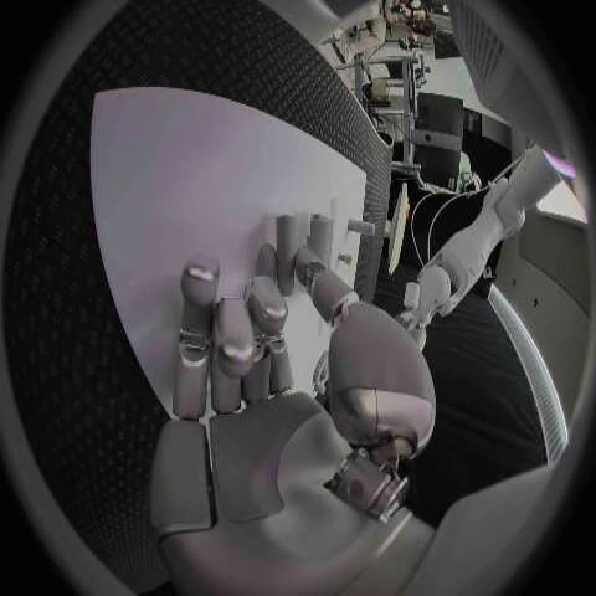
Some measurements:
### Distance to the spot at (297,147) exceeds distance to the spot at (246,134) by how much in cm? Roughly is fine. Number only.
4

### What is the distance between the camera and the spot at (176,309) in cm? Roughly is fine. Number only.
9

### Compute the depth of the spot at (348,144) in camera coordinates. Use cm. Roughly is fine. Number only.
21

### Report the point-to-point distance between the spot at (267,138) and the spot at (247,118). Use cm. Roughly is fine. Number only.
2

### Of the two, the spot at (162,272) and the spot at (267,138), which is closest to the camera?
spot at (162,272)

### distance camera the spot at (247,118)
Use cm. Roughly is fine. Number only.
9

